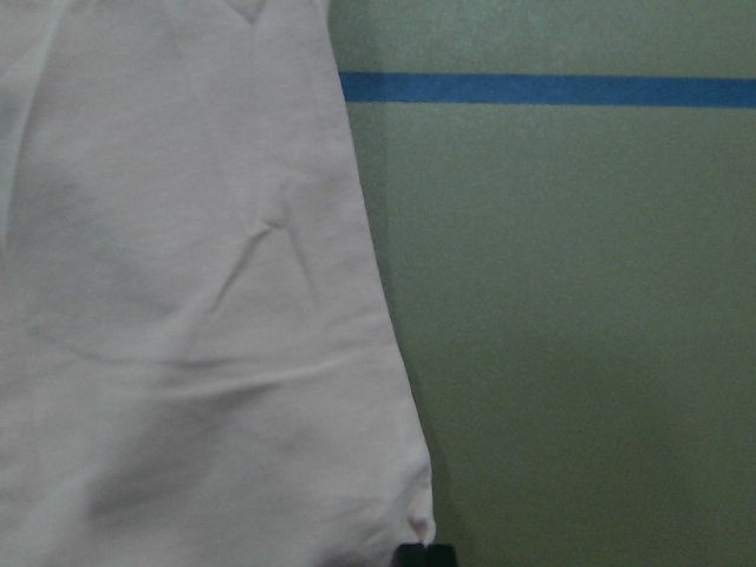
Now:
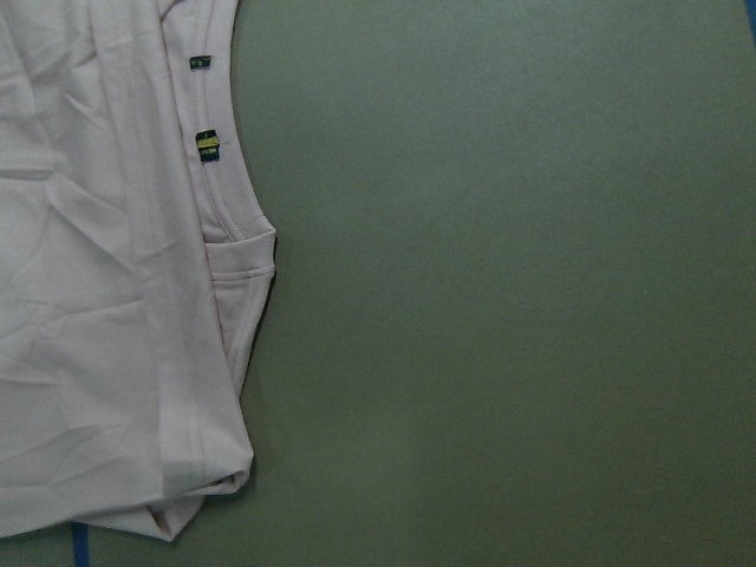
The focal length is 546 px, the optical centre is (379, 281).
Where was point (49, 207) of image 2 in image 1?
out of view
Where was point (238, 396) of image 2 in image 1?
out of view
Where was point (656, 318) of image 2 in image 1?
out of view
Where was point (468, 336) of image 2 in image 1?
out of view
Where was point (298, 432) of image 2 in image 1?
out of view
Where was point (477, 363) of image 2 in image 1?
out of view
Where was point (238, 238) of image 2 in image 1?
out of view
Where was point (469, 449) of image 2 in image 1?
out of view
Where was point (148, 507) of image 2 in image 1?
out of view
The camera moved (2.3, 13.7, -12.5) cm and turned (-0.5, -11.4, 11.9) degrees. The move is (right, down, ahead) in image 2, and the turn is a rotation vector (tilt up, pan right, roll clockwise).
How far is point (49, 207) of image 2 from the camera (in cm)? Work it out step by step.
In image 1: out of view, so can't triangulate
Depth by eye ≈ 32.0 cm
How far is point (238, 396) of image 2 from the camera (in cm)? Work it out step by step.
In image 1: out of view, so can't triangulate
Depth by eye ≈ 28.8 cm
